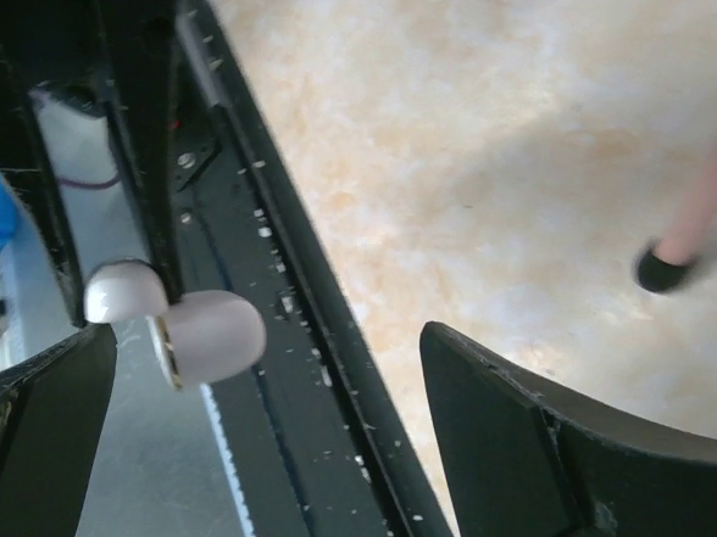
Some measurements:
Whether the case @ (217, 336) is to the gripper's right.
no
